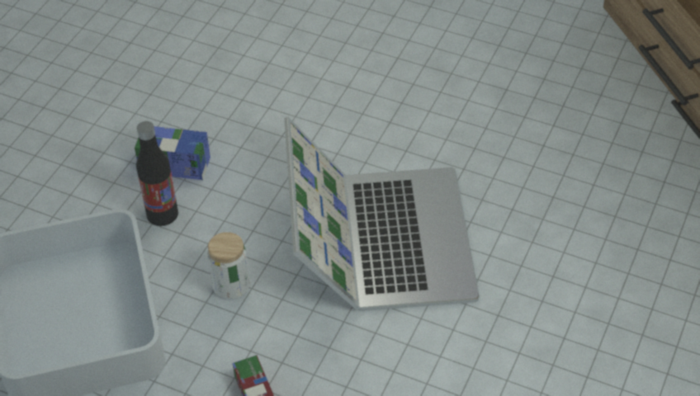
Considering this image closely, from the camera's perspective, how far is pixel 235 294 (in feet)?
7.34

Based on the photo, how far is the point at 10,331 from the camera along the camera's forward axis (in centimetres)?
221.0

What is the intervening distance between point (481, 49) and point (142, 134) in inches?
31.93

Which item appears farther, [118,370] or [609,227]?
[609,227]

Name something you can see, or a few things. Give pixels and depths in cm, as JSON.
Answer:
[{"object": "box", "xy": [183, 151], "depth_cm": 239.3}, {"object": "bottle", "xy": [155, 178], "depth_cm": 226.9}]

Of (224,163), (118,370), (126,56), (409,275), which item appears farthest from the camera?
(126,56)

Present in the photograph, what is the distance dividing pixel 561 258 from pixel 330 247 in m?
0.42

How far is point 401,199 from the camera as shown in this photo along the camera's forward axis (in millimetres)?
2381

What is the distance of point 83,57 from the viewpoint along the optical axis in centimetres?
267.9

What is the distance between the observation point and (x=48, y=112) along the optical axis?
2.57m

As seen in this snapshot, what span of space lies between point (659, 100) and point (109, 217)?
3.645 ft

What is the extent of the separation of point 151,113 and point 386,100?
0.47 m

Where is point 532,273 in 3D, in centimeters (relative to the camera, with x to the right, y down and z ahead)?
(32.6, 13.5, 227.5)

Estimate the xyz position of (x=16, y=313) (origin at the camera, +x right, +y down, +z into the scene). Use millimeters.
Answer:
(-583, 202, 2235)

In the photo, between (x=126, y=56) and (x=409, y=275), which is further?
(x=126, y=56)

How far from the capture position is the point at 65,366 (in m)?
2.06

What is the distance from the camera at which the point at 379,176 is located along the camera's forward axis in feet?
7.95

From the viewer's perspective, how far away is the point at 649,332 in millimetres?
2184
